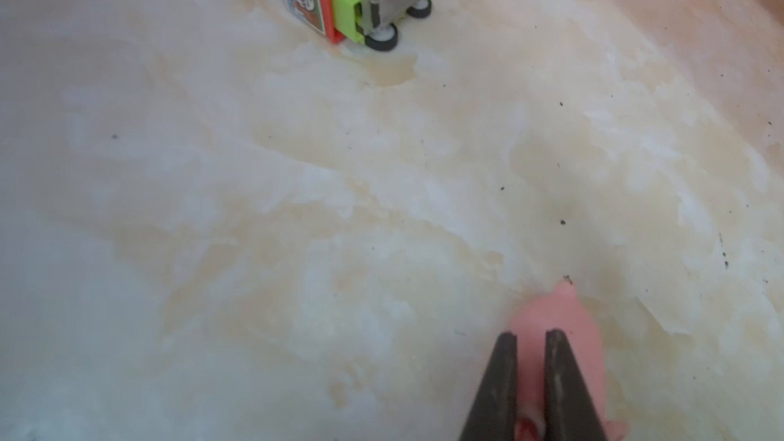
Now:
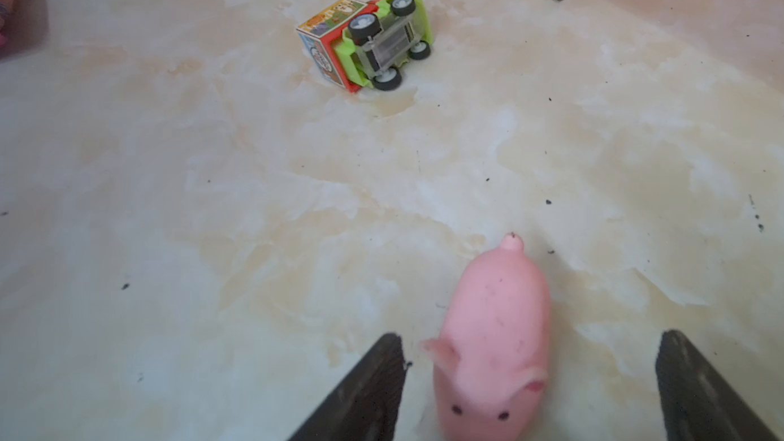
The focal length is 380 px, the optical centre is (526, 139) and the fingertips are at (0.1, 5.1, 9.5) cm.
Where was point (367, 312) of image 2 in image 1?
[376, 340]
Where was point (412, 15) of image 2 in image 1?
out of view
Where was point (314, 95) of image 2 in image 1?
[277, 34]
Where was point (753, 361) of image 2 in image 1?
[719, 384]
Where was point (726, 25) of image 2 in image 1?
[706, 59]
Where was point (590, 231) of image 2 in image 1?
[599, 257]
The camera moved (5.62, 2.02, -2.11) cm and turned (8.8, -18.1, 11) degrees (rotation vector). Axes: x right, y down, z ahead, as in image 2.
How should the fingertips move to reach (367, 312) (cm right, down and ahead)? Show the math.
In image 1: (376, 340)
Lens distortion: small
Corrected for the turn = (376, 340) rotated by (-8.8, 18.1, -11) degrees = (542, 422)
Disparity in x = 542 - 367 = 175 px
Pixels from centre = 542 - 526 = 16 px
Depth = (focal length * move right - pixels from centre * move ahead) / disparity = (380 * 5.62 - 16 * (-2.11)) / 175 = (2135.6 - (-33.76)) / 175 = 2169.36 / 175 = 12.4 cm
Right of the camera ~ -5.2 cm
Down from the camera ~ 5.3 cm
From the fingertips = (right, down, depth) - fingertips = (-5.2, 5.3, 12.4) - (0.1, 5.1, 9.5) = (-5.3, 0.2, 2.9) cm
If I closed now, would that point be between the fingertips? no
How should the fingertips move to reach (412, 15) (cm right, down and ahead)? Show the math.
In image 1: out of view, so can't triangulate
Estimated depth ~ 18.2 cm
Right of the camera ~ -5.5 cm
Down from the camera ~ -5.5 cm
From the fingertips = (right, down, depth) - fingertips = (-5.5, -5.5, 18.2) - (0.1, 5.1, 9.5) = (-5.6, -10.6, 8.7) cm
If I closed now, would that point be between the fingertips? no
